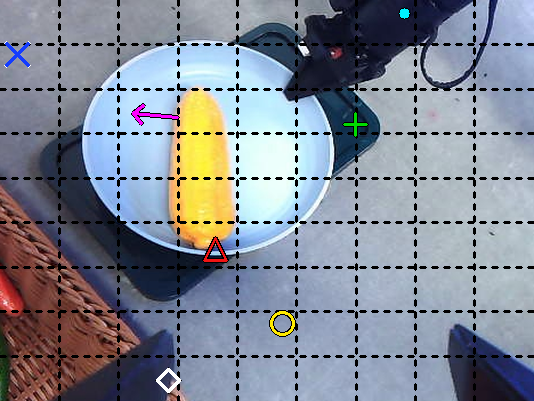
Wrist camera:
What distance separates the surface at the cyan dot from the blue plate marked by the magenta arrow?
about 23.6 cm
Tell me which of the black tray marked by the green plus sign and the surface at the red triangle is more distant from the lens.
the black tray marked by the green plus sign
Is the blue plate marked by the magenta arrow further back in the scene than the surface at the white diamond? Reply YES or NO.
YES
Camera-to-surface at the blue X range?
about 48.4 cm
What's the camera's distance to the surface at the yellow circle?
about 41.0 cm
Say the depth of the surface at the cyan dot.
about 38.5 cm
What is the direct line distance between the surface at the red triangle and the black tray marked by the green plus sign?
about 19.6 cm
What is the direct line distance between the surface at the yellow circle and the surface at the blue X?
about 33.1 cm
